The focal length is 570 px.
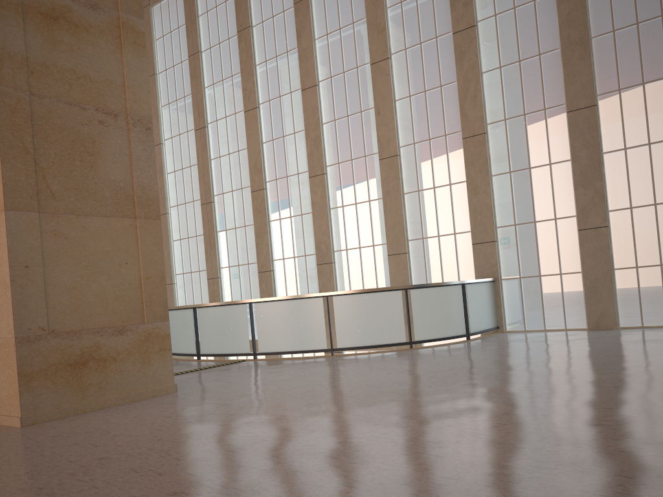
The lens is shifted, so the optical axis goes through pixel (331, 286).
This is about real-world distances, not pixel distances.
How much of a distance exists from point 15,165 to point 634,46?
51.8ft

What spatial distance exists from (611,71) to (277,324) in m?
11.9

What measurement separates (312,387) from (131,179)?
5.39 meters

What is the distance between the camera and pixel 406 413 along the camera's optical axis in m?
7.74

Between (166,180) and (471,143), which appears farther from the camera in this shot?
(166,180)

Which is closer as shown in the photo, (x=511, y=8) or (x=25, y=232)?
(x=25, y=232)

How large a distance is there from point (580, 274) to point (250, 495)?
1463 cm

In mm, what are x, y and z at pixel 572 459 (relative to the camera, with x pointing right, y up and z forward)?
(2179, -1574, 5189)

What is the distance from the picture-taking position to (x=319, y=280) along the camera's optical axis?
22760 mm

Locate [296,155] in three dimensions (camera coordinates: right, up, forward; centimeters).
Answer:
(-141, 532, 2334)

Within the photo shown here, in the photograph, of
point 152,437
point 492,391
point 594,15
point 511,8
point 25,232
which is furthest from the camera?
point 511,8

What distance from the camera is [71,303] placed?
10084 millimetres

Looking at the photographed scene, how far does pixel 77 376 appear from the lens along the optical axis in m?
10.0

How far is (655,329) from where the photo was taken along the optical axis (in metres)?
15.3

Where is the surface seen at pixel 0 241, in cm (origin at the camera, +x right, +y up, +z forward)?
(-545, 73, 942)

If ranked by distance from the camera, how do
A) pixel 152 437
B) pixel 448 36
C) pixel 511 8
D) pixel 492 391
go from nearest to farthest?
pixel 152 437 → pixel 492 391 → pixel 511 8 → pixel 448 36

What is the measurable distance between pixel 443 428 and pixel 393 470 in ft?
5.24

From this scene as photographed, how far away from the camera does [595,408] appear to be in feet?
23.2

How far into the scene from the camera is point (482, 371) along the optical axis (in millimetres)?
10812

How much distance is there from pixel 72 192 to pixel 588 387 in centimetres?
917

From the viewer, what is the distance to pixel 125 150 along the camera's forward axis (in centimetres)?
1120

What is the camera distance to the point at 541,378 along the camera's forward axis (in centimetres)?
943
